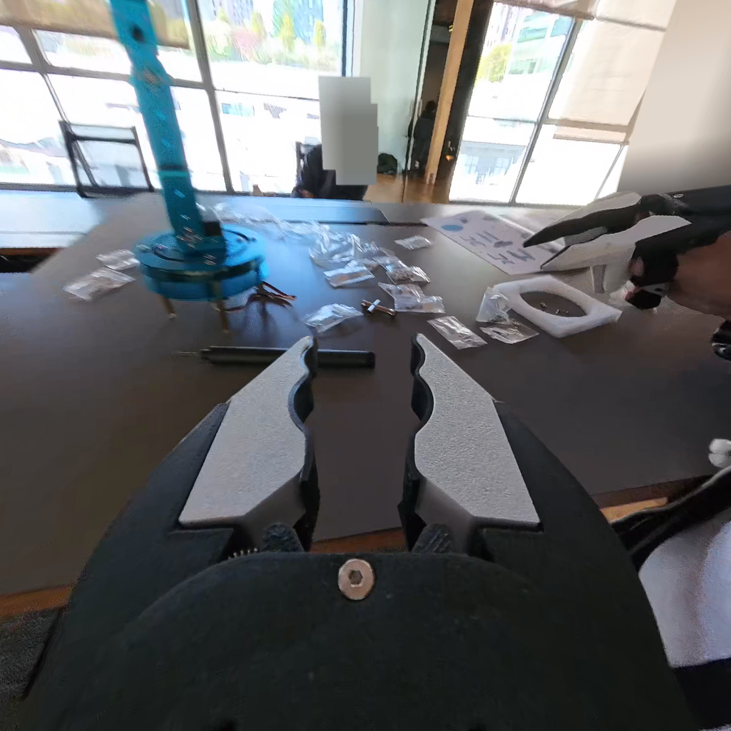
Estimate how far from the lens point column 163, row 533 is.
=> It's roughly 0.2 ft from the lens.
Estimate how far from the lens point column 656, row 562 is.
=> It's roughly 0.7 ft from the lens.
Estimate how far from the lens point column 502, row 341 is.
=> It's roughly 1.2 ft from the lens.
Estimate how far from the lens point column 507, row 75 is.
=> It's roughly 9.9 ft from the lens.
Estimate how far from the lens point column 570, row 37 is.
=> It's roughly 9.6 ft from the lens.
